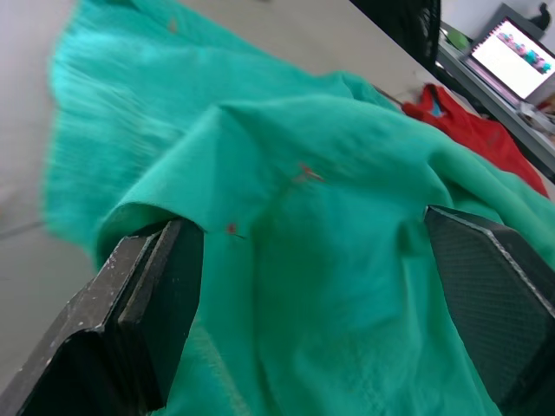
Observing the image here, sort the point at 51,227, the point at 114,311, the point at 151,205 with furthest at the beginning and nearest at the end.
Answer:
1. the point at 51,227
2. the point at 151,205
3. the point at 114,311

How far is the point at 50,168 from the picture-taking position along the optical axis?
0.451 feet

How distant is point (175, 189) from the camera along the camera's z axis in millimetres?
89

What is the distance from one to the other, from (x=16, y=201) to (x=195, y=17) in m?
0.220

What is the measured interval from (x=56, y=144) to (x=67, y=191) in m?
0.025

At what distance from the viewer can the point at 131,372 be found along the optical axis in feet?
0.201

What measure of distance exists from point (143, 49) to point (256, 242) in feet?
0.537

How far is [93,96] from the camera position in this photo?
169 millimetres

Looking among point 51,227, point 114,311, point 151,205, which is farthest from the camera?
point 51,227

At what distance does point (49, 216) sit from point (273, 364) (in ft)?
0.323

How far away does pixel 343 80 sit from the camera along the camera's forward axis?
0.334m

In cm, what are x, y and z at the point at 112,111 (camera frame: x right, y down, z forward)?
(-8.1, -4.6, 16.5)

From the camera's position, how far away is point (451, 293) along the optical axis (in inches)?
3.53

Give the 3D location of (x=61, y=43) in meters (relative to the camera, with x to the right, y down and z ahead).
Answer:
(-0.126, -0.094, 0.195)

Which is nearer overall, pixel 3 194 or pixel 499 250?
pixel 499 250

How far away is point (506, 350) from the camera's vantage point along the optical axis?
67 millimetres

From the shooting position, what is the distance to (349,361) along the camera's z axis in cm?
11.8

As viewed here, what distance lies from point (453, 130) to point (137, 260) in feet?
1.611

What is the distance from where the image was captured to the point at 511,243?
2.81 inches

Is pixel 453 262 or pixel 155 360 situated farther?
pixel 453 262

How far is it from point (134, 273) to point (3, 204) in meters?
0.095

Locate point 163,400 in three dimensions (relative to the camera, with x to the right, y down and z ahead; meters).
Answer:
(-0.023, 0.039, 0.068)
